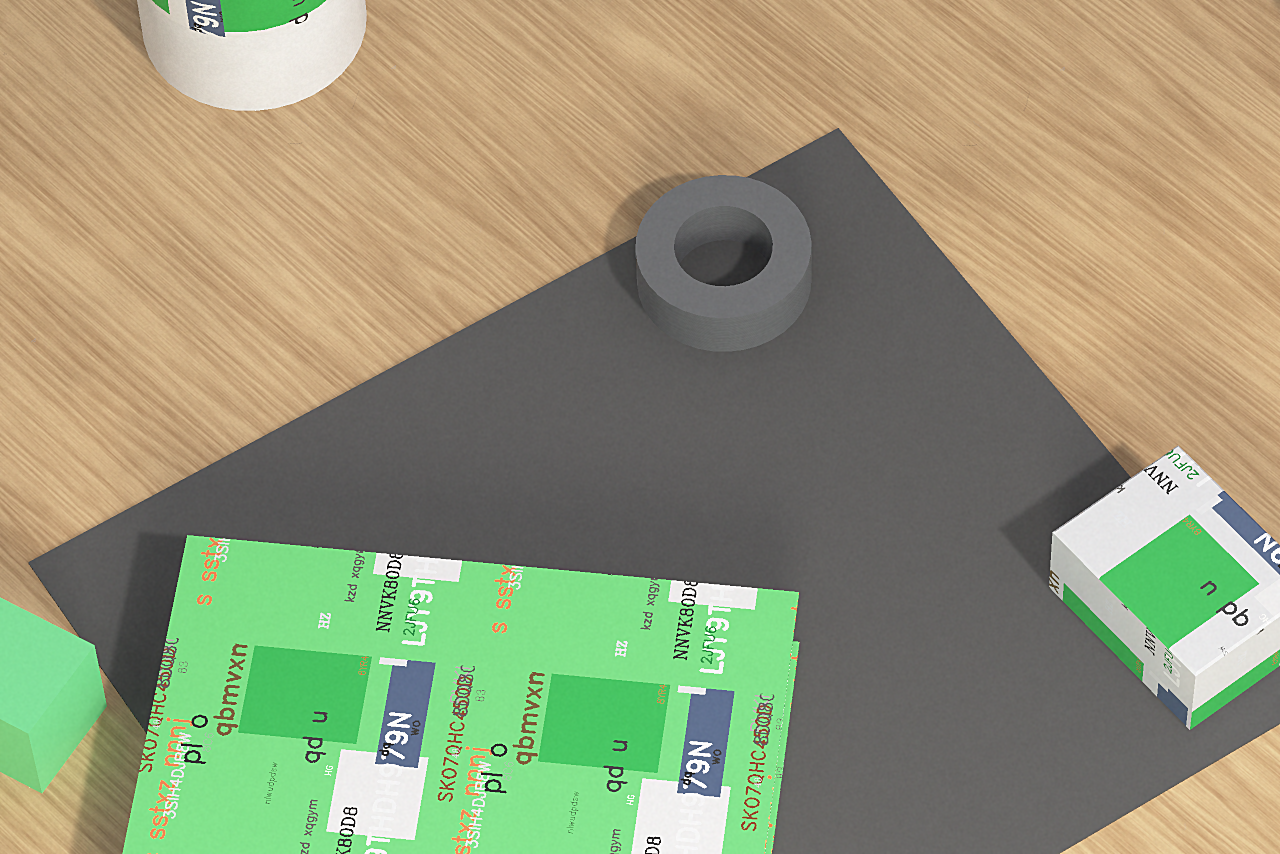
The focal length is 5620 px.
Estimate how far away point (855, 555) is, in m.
1.77
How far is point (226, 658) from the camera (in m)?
1.72
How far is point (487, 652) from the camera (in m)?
1.72
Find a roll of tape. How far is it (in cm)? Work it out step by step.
Pixel: (723, 306)
Edges: (719, 175), (727, 351)
Span in the image = sqrt((727 - 719)^2 + (351 - 175)^2) = 176 px
Physical span: about 6.0 cm
Distance from the camera = focal length * physical span / span in the image = 5620 * 6.0 / 176 = 191.6 cm
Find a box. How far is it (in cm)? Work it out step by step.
Pixel: (1175, 585)
Edges: (1099, 500), (1269, 672)
Span in the image = sqrt((1269 - 1099)^2 + (672 - 500)^2) = 242 px
Physical span: about 7.5 cm
Distance from the camera = focal length * physical span / span in the image = 5620 * 7.5 / 242 = 174.2 cm
